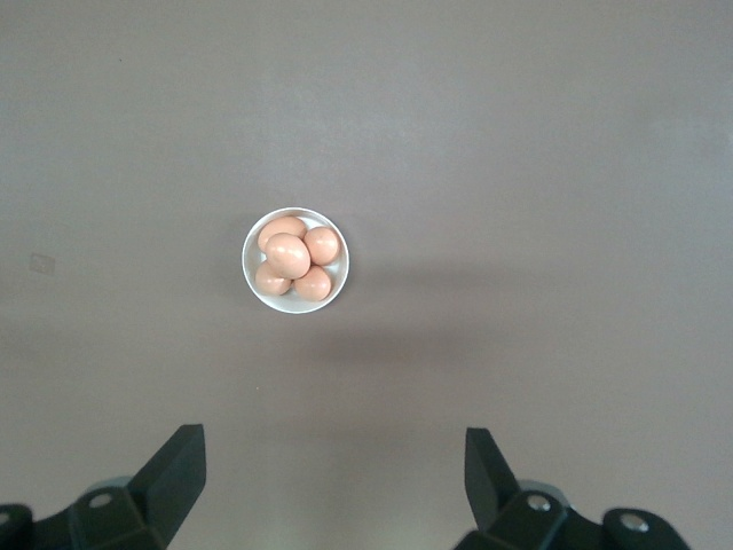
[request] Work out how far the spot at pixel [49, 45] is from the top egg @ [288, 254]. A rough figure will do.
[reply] approximately 363 millimeters
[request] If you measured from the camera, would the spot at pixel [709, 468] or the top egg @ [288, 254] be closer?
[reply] the top egg @ [288, 254]
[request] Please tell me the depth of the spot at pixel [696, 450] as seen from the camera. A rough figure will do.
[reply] approximately 579 millimeters
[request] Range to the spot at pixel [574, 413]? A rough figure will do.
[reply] approximately 572 millimeters
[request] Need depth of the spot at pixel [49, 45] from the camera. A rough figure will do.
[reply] approximately 494 millimeters
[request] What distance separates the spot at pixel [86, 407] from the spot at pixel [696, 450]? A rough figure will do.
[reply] approximately 802 millimeters
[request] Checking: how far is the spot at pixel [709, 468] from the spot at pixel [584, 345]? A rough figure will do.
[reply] approximately 246 millimeters
